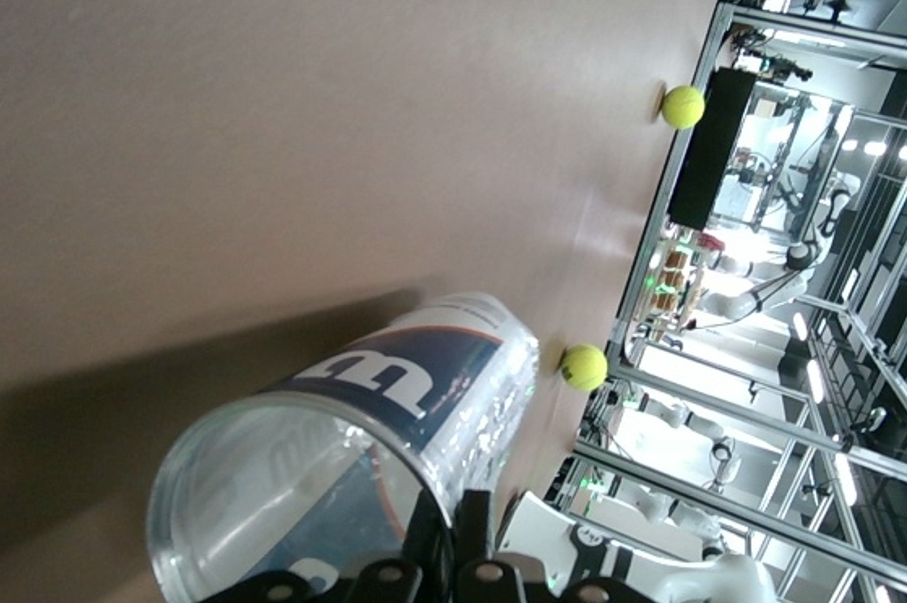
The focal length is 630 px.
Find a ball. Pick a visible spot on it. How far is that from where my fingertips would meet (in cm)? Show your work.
Where the fingertips would meet: pixel (453, 549), depth ≈ 16.4 cm
Ball: pixel (583, 362), depth ≈ 90.4 cm
Ahead = object depth − fingertip depth = 90.4 − 16.4 = 74.0 cm
Right of the fingertips ≈ 13.9 cm
Down from the fingertips ≈ 1.0 cm
Distance = √(ahead² + right² + down²) = √(74.0² + 13.9² + 1.0²) = 75.3 cm
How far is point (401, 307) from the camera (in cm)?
31.4
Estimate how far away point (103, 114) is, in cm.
13.2
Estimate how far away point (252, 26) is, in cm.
16.3
